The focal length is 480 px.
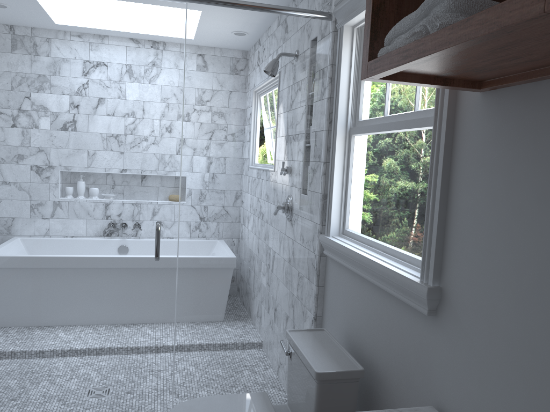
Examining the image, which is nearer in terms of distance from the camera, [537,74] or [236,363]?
[537,74]

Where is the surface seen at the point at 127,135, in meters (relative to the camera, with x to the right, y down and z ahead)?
(-2.00, -0.95, 6.42)

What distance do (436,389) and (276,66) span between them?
524 centimetres

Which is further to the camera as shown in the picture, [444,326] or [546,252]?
[444,326]

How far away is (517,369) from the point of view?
1.15m

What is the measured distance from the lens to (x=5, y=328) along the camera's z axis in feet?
15.9

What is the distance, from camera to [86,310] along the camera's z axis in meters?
4.98

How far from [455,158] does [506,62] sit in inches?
16.8

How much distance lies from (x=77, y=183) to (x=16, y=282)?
1614 millimetres

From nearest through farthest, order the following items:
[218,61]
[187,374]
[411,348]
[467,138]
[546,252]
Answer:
[546,252] < [467,138] < [411,348] < [187,374] < [218,61]

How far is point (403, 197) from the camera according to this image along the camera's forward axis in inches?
496

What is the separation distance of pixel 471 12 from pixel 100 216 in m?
5.66

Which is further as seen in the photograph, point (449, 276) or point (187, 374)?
point (187, 374)

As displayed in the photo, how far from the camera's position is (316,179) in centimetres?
541

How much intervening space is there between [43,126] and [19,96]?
54 centimetres

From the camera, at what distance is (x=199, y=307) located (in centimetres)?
542

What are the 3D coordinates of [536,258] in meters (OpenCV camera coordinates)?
(0.61, 0.12, 1.10)

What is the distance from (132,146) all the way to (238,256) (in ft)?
6.76

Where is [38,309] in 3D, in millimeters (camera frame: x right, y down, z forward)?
(-2431, 1070, 4905)

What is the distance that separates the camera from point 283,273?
5.23 m

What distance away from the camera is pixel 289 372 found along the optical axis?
2.12 metres

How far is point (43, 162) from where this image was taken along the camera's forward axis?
6.03 m

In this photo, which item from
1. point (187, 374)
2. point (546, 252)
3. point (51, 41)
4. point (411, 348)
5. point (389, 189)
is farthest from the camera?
point (389, 189)
